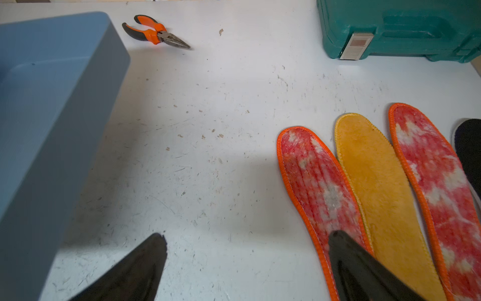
1. How far forward until the jaws are level with the yellow insole at (369, 162)?
A: 12.9 cm
B: 7.5 cm
A: 12.9 cm
2. Looking at the gripper, is the red-speckled insole at (318, 187) off to its left or its right?
A: right
B: left
A: right
3. If I wanted my jaws lined up with the yellow insole at (369, 162), how far would I slide sideways?
A: 16.3 cm to the right
B: 16.3 cm to the left
A: 16.3 cm to the right
